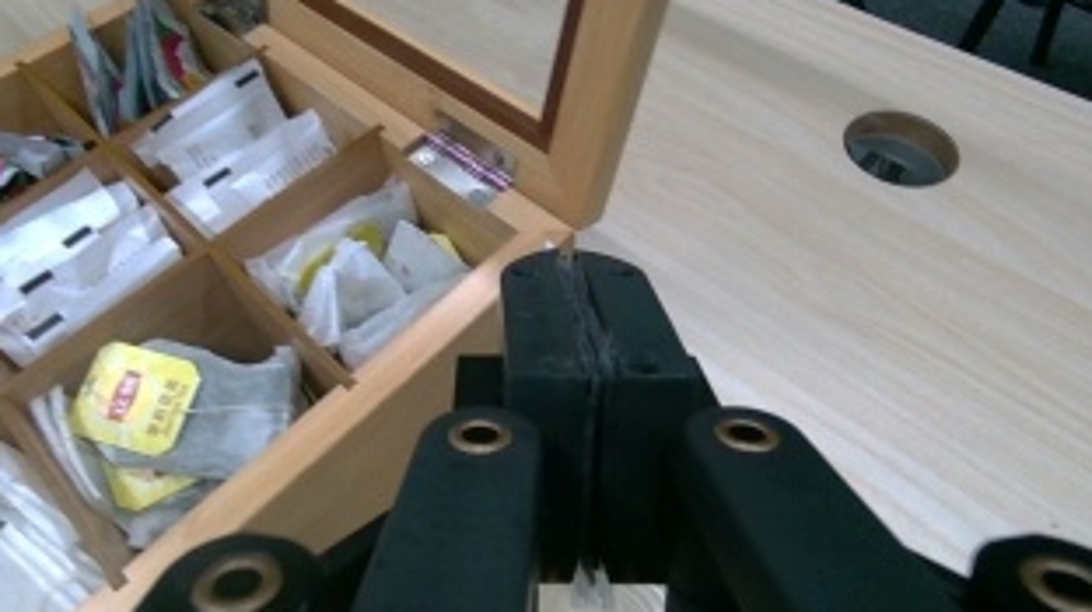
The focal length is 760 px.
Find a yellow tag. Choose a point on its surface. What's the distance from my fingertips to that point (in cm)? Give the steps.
Where the fingertips would meet: at (559, 305), depth ≈ 11.2 cm
Yellow tag: at (138, 393), depth ≈ 21.8 cm
Ahead = object depth - fingertip depth = 21.8 - 11.2 = 10.6 cm
Right of the fingertips ≈ -11.2 cm
Down from the fingertips ≈ 3.1 cm
Distance = sqrt(ahead^2 + right^2 + down^2) = sqrt(10.6^2 + (-11.2)^2 + 3.1^2) = 15.7 cm
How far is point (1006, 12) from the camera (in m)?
1.372
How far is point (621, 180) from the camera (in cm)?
34.3
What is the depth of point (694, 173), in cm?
34.4
